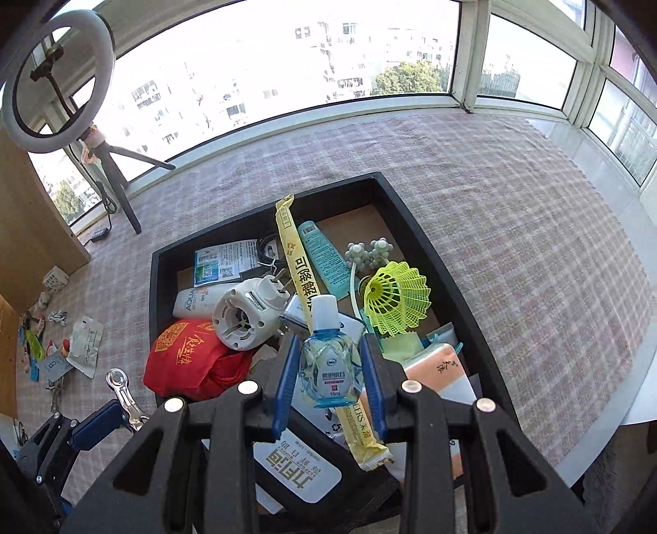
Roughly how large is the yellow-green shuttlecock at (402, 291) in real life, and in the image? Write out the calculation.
Actual size ~ 5.8 cm
Endpoints: (373, 326), (419, 273)
Size in pixels = sqrt((419 - 373)**2 + (326 - 273)**2) = 70 px
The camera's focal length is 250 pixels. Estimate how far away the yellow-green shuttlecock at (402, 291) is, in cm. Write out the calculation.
Depth = focal length * actual size / size in pixels = 250 * 5.8 / 70 = 20.7 cm
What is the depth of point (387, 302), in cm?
20.1
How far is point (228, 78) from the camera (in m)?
0.346
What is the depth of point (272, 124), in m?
0.448
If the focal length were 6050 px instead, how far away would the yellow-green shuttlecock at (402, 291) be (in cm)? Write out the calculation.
Depth = focal length * actual size / size in pixels = 6050 * 5.8 / 70 = 501.3 cm
